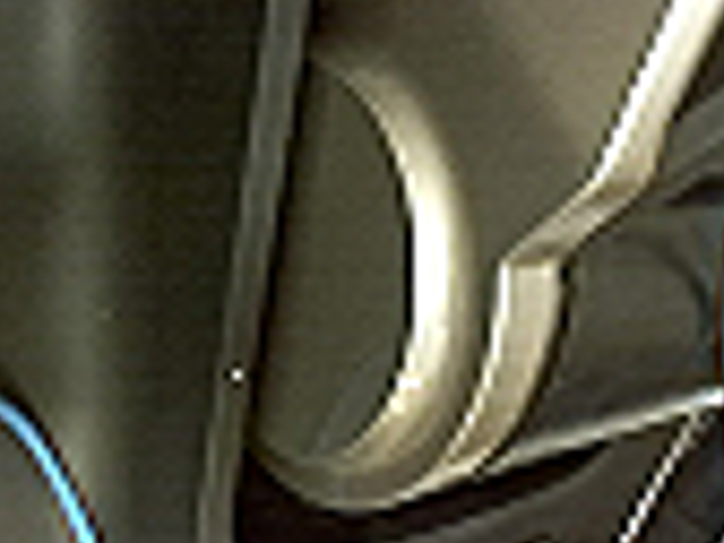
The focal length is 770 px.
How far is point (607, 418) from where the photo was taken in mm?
213

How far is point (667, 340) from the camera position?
208 millimetres

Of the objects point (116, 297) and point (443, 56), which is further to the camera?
point (116, 297)

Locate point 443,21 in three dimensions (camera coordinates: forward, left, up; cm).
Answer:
(16.8, -1.6, 5.1)

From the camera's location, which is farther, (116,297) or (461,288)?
(116,297)

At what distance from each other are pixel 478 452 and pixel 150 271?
94mm

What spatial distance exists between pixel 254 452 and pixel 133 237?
0.230ft

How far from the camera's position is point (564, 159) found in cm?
15.2

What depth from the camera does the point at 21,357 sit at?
19.6 cm

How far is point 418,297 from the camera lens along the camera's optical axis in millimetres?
167

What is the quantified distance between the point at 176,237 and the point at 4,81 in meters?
0.06

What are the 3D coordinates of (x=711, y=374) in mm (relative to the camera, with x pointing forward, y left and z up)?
(236, -98, -30)

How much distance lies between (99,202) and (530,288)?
0.362ft

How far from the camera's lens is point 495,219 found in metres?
0.16

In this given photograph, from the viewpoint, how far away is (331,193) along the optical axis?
0.18 meters

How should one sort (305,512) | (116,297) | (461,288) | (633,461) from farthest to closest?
(633,461) → (305,512) → (116,297) → (461,288)

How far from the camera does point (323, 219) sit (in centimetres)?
18.7

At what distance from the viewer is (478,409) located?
17.0 cm

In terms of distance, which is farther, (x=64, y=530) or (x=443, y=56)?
(x=64, y=530)

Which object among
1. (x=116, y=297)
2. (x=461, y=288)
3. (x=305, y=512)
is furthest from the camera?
(x=305, y=512)

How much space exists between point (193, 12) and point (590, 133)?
93mm

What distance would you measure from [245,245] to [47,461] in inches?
3.23

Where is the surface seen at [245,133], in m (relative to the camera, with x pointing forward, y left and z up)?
(0.183, 0.027, 0.032)
